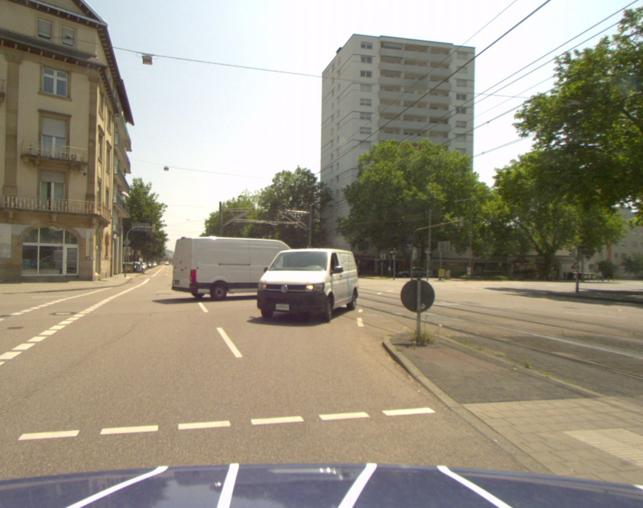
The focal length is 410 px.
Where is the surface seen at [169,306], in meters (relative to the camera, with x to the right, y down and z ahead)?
(-5.66, 1.93, 13.94)

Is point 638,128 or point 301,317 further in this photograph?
point 638,128

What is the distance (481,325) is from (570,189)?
2912 cm

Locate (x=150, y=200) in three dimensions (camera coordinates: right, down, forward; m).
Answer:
(-25.66, -7.92, 56.33)

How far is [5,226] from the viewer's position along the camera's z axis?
2208 cm

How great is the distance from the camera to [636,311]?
833 inches

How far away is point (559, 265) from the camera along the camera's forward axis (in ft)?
277

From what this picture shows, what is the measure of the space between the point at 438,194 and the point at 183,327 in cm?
5549

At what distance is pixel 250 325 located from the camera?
34.0 ft

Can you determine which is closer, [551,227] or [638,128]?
[638,128]

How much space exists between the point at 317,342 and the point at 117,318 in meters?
6.16

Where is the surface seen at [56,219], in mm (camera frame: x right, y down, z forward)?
(-17526, -2263, 23651)

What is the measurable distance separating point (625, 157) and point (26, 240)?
36.4 m

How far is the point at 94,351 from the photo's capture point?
6.76 m

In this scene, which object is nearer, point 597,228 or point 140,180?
point 140,180

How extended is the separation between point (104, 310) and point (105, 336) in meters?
5.03

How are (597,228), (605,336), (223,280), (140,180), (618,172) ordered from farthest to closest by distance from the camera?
1. (597,228)
2. (140,180)
3. (618,172)
4. (223,280)
5. (605,336)

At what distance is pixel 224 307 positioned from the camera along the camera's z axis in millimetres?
14096

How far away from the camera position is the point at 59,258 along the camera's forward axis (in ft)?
89.3

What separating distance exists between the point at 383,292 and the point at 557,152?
2041 cm

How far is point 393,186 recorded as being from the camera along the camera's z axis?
199ft

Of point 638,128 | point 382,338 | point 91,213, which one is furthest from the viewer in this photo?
point 638,128

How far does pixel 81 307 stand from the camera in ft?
42.5
